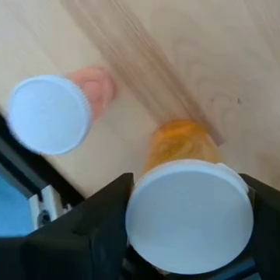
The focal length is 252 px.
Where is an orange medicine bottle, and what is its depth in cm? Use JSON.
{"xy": [176, 144], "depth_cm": 12.4}
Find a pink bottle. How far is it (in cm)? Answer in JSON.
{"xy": [51, 113], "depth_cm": 7.9}
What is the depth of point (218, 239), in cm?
8.4
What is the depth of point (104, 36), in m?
0.13
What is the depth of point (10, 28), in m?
0.13
